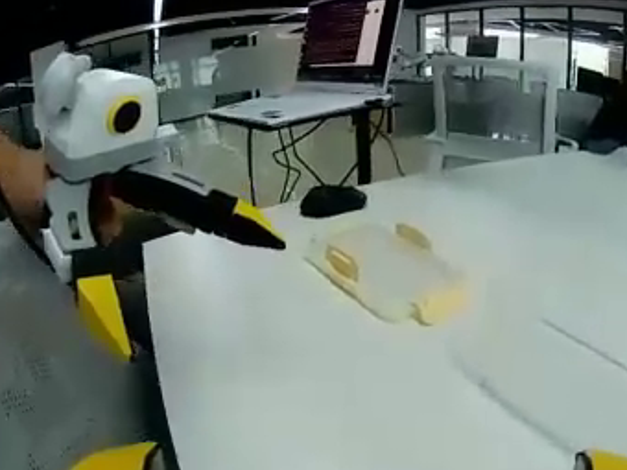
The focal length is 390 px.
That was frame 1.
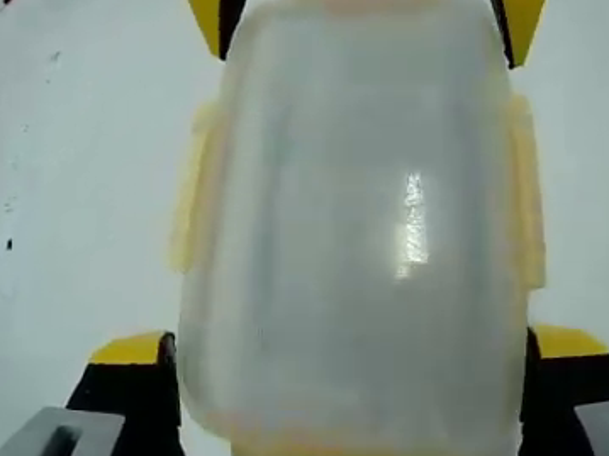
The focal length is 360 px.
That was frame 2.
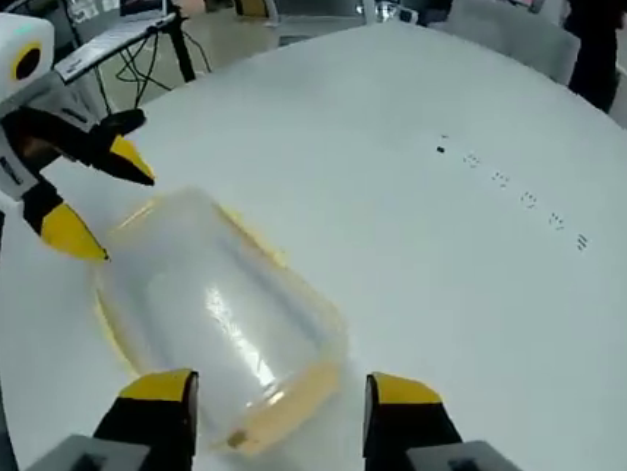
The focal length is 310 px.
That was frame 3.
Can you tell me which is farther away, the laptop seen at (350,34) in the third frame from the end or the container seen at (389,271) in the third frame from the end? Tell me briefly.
The laptop is the more distant one.
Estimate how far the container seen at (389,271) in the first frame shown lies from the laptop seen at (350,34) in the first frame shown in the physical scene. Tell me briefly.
Looks like 583 mm.
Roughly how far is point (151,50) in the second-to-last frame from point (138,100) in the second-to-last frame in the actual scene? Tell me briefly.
Straight line: 49 mm.
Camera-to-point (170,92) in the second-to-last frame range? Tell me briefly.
It's about 230 mm away.
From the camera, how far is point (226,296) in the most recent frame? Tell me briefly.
It's roughly 248 mm from the lens.
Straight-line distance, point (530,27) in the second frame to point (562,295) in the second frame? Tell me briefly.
It comes to 126 mm.
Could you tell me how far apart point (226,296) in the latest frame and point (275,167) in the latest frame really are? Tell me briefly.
Roughly 166 mm in a straight line.
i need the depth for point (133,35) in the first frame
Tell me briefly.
4411 mm.
